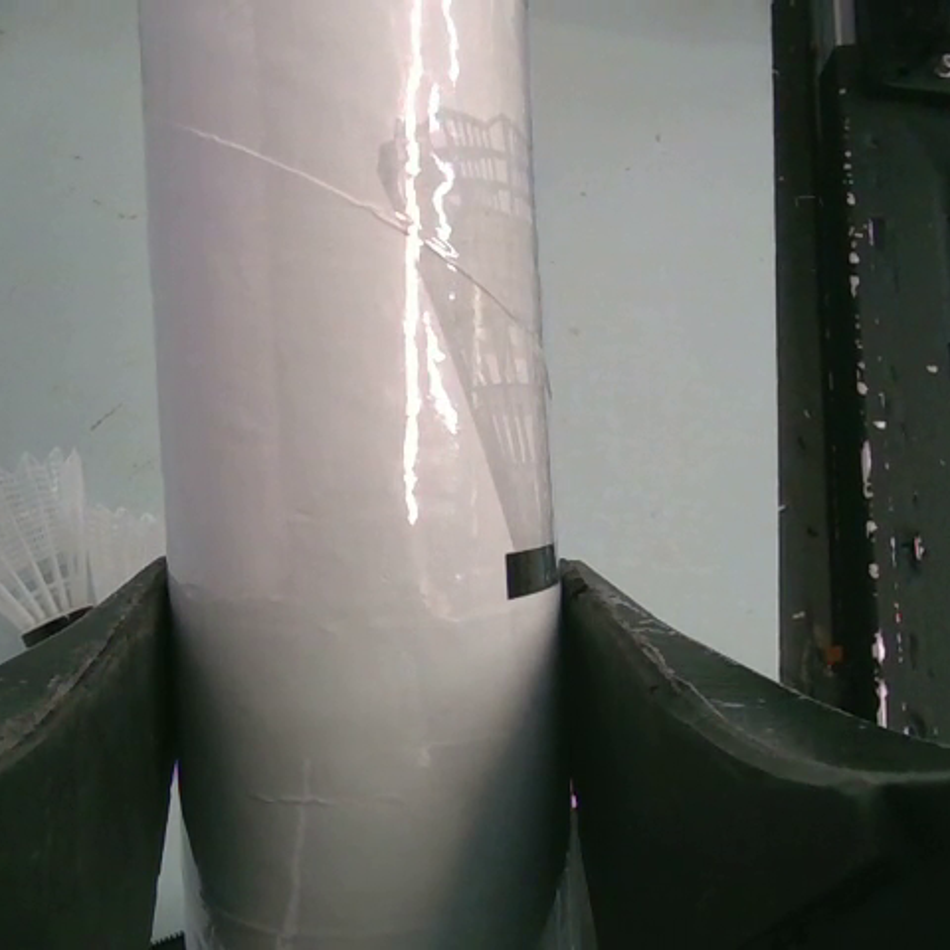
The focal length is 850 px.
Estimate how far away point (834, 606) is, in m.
0.33
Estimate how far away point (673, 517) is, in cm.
33.7
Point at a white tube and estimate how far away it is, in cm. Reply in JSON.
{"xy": [353, 390], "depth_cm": 10.5}
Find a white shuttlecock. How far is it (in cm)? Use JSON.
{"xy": [44, 553], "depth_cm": 29.5}
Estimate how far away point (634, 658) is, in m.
0.10
